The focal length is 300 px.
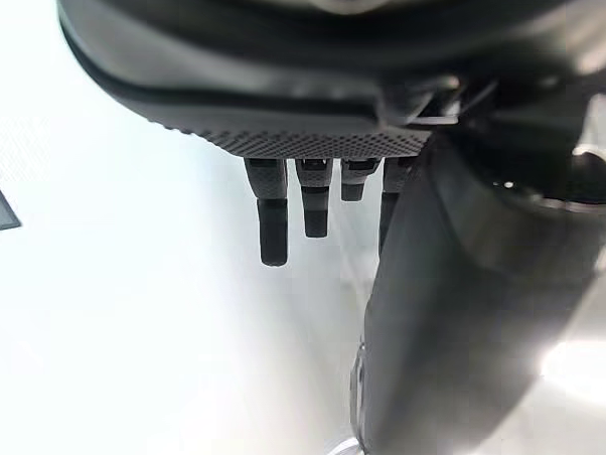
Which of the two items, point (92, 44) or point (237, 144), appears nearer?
point (92, 44)

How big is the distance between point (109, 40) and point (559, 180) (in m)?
0.068

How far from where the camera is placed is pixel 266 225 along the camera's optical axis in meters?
0.146

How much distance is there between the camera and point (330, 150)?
71mm

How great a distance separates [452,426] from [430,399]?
1.1cm

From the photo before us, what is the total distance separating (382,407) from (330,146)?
6.5 cm

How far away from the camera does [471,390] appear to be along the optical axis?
0.191ft

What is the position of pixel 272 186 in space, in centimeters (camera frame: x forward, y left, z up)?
(12.9, 1.3, 1.7)

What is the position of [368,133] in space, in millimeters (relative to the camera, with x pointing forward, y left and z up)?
(57, -13, 18)

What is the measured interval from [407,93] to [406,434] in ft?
0.250

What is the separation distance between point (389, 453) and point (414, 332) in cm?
4.4

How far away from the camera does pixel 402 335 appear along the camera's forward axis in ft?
0.198

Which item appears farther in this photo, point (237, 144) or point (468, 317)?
point (237, 144)

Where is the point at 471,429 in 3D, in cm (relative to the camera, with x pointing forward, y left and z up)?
(6.4, -3.9, -4.7)

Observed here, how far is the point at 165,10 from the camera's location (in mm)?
41

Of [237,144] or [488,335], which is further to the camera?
[237,144]

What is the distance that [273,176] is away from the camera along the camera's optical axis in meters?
0.120

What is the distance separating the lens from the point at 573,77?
0.130ft

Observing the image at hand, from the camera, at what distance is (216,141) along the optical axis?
0.070 meters

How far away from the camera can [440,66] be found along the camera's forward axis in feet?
0.137

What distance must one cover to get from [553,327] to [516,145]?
0.032 meters
